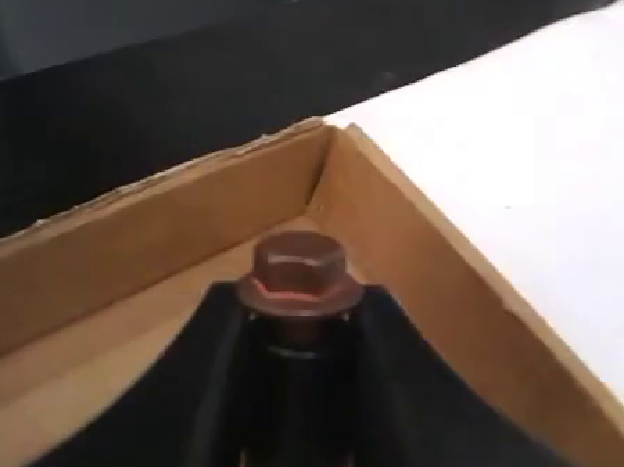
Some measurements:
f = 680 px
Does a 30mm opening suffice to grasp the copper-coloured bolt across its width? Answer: Yes.
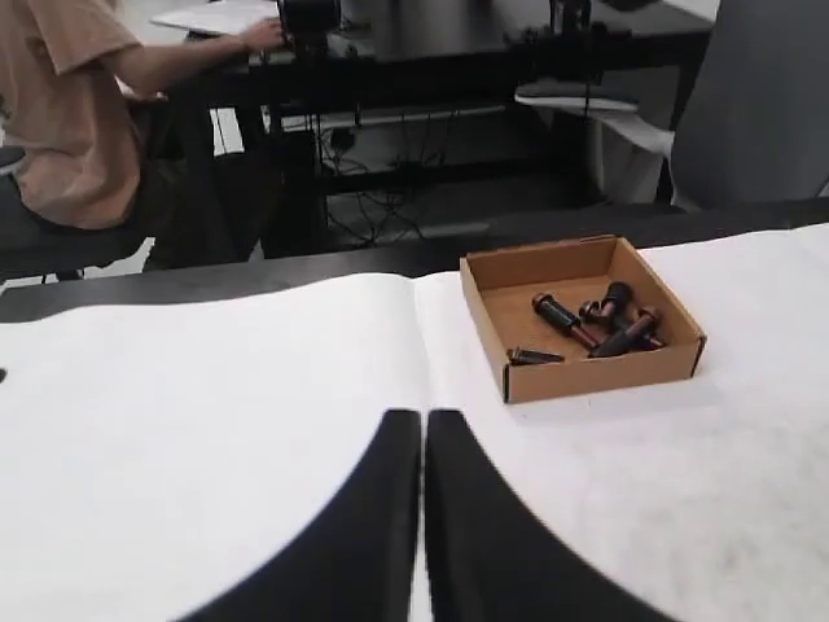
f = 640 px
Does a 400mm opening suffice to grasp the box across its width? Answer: Yes.
